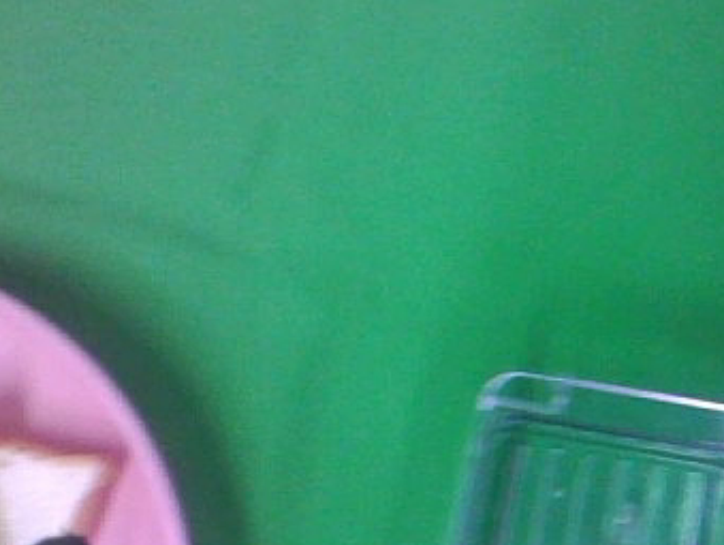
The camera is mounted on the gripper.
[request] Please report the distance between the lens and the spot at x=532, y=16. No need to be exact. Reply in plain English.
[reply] 13 inches.
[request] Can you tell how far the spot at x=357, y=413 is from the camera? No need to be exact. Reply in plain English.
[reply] Maybe 13 inches.
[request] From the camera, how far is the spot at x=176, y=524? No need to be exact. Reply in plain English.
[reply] It's 11 inches away.
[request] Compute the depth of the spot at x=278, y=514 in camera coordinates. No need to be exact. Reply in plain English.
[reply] 13 inches, roughly.
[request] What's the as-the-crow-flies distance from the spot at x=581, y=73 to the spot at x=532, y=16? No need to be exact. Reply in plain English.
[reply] Somewhere around 1 inch.
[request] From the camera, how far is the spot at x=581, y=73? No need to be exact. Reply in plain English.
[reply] Approximately 13 inches.
